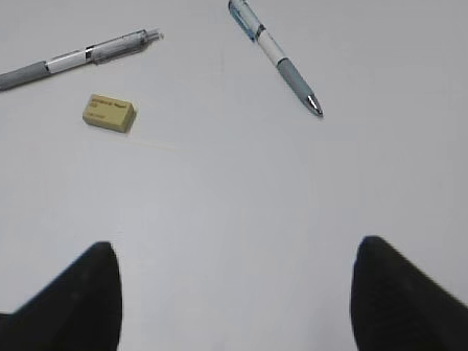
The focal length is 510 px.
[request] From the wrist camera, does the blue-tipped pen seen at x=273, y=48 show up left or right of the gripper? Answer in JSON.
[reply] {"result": "right"}
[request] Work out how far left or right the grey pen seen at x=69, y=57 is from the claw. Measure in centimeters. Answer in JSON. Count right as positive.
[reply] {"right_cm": -12.7}
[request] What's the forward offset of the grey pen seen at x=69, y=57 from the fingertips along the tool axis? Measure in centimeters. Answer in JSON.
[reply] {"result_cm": 31.1}
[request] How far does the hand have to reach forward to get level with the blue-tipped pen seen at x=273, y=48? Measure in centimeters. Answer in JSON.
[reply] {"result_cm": 31.1}
